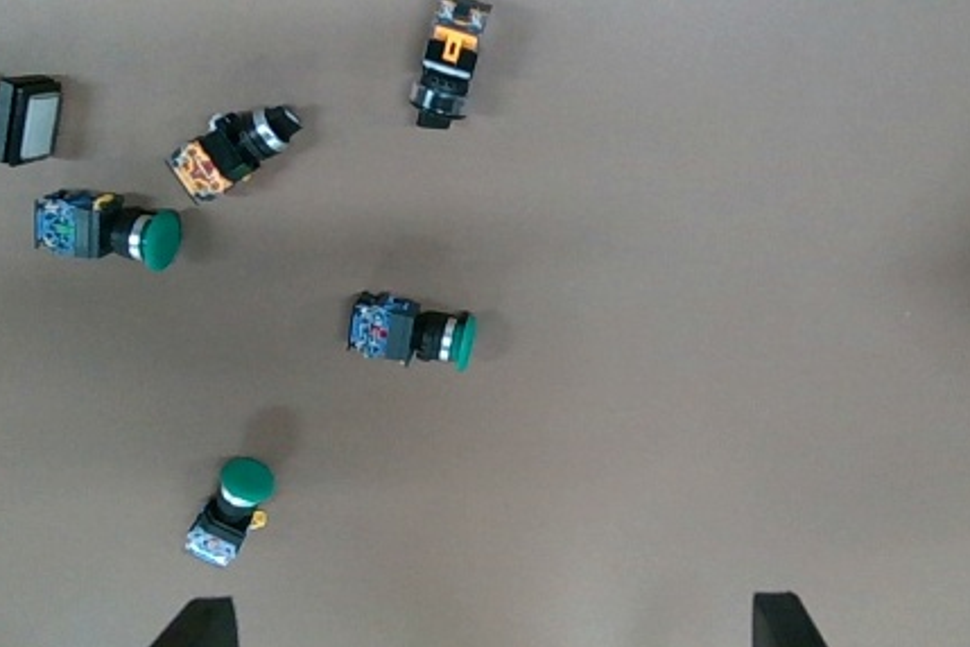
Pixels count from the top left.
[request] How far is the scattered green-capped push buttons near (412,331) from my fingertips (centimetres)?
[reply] 40.3cm.
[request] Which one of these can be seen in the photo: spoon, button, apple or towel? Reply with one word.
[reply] Button
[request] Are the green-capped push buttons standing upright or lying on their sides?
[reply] lying on their sides
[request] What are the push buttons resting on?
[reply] a plain grey-brown surface
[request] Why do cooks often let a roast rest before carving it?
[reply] to keep the juices in
